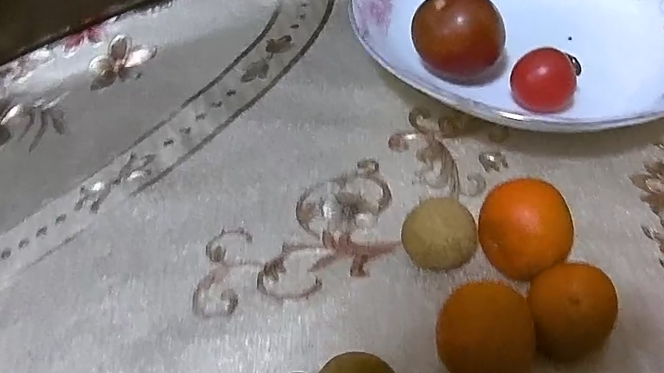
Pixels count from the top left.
which one is shorter in length in real life, the dark red tomato at x=457, y=29 or the pale round fruit at x=436, y=230?
Answer: The pale round fruit.
relative to the pale round fruit at x=436, y=230, is the small red tomato at x=543, y=83 left or right in the picture?
Answer: Right.
Picture the camera frozen in place: which way must the white flowered plate at x=642, y=43 move to reach the horizontal centre of the image?
Answer: Left.
To reach the white flowered plate at x=642, y=43, does the dark red tomato at x=457, y=29 need to go left or right, judging by the image?
Answer: Right.
Ignoring left and right, is the pale round fruit at x=436, y=230 up or down from the white flowered plate at x=642, y=43 in the picture?
Answer: Down.
Answer up or down. In the frame, which way is the small red tomato at x=543, y=83 from the pale round fruit at x=436, y=230?
Answer: Up.
In this photo, would you say the dark red tomato at x=457, y=29 is down or up from the pale round fruit at x=436, y=230?
Answer: Up.
